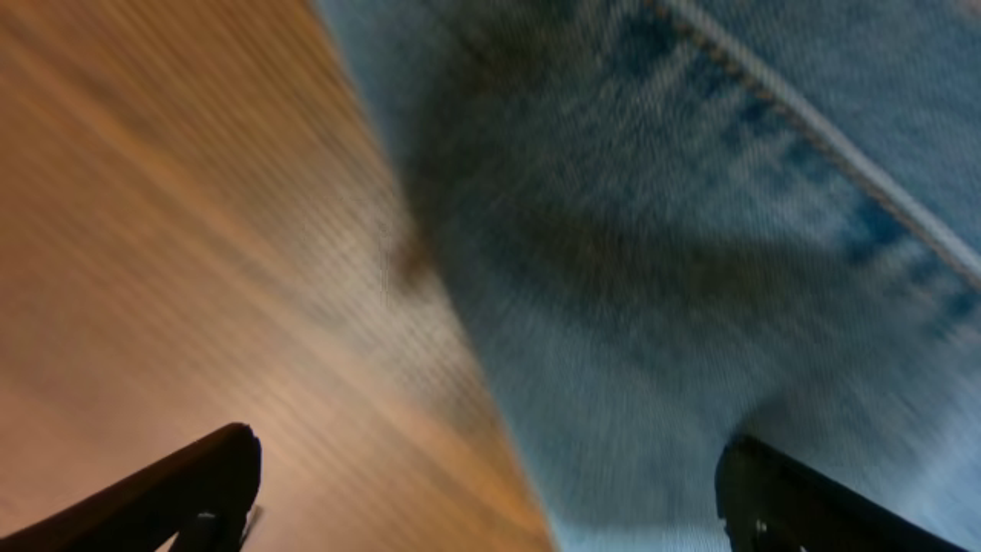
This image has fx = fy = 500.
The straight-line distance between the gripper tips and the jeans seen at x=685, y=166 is 2.6 in.
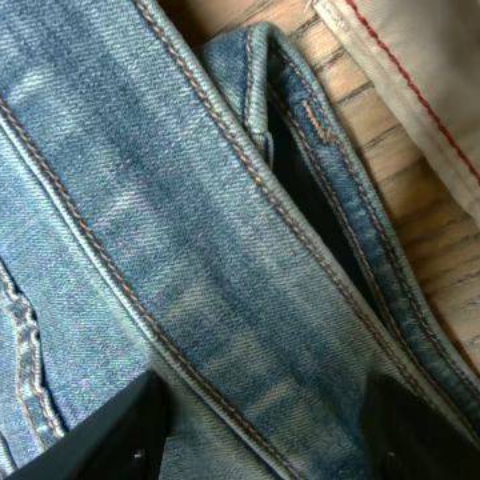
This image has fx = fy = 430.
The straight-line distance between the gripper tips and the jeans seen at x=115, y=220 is 2.1 in.
